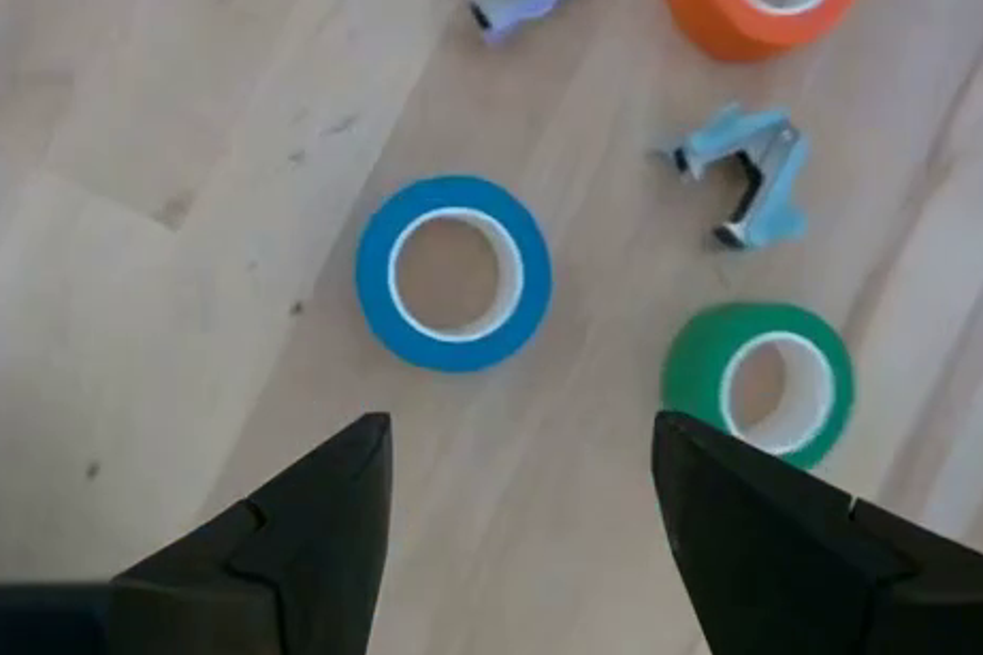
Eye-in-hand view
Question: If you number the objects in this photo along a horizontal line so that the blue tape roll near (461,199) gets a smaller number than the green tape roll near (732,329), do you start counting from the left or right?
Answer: Left

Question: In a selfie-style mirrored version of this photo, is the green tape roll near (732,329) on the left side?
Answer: Yes

